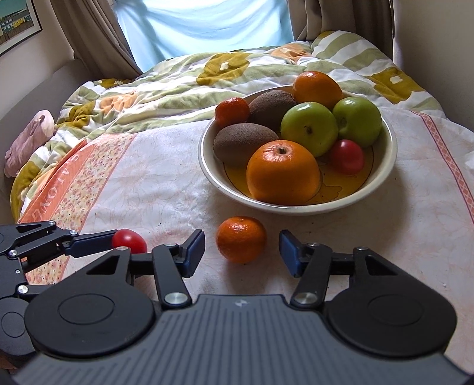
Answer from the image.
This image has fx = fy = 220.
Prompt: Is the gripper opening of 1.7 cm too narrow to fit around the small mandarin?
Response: yes

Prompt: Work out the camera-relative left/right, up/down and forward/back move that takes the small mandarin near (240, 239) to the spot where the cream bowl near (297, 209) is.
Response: right 4 cm / up 2 cm / back 0 cm

